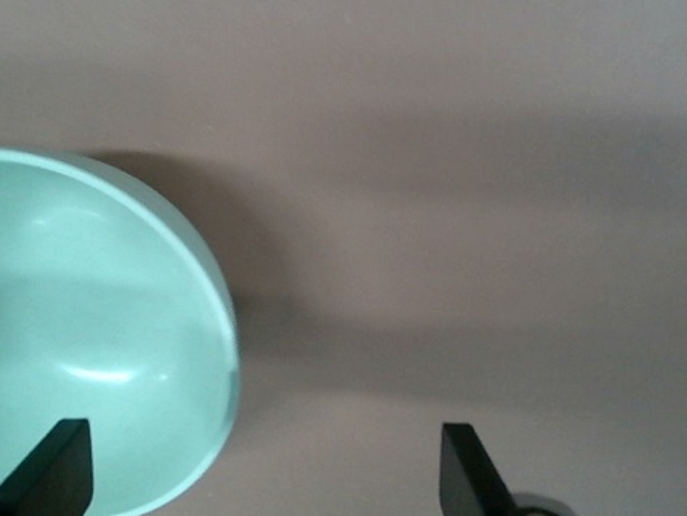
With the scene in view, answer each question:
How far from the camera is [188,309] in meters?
0.222

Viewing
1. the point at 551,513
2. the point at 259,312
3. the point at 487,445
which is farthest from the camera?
the point at 487,445

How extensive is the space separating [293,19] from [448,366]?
0.146 meters

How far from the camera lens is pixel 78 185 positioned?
0.676 ft

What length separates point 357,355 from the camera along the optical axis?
24.6 cm

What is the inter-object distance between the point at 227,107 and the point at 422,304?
0.344 feet

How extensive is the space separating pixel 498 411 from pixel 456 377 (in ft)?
0.081

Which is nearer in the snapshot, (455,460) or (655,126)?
(455,460)

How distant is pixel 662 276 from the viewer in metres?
0.231

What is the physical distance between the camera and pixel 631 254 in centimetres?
22.8

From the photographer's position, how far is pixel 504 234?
22.5 cm

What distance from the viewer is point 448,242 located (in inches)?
8.89

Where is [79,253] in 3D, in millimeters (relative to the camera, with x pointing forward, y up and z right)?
(223, 2, -100)

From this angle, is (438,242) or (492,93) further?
(438,242)

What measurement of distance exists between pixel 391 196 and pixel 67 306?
5.27 inches

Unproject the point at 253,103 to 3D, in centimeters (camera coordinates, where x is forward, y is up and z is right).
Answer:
(20.5, 5.4, -3.1)

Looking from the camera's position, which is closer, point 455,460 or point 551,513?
point 551,513

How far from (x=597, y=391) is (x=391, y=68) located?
15.5 cm

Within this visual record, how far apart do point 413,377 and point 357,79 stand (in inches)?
4.78

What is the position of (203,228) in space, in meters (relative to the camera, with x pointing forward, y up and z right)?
(0.224, 0.011, -0.053)

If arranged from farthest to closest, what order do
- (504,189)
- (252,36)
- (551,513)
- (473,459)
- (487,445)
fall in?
(487,445)
(504,189)
(252,36)
(473,459)
(551,513)

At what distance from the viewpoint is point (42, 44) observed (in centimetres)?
19.7

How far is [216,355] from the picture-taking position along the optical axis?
0.209m
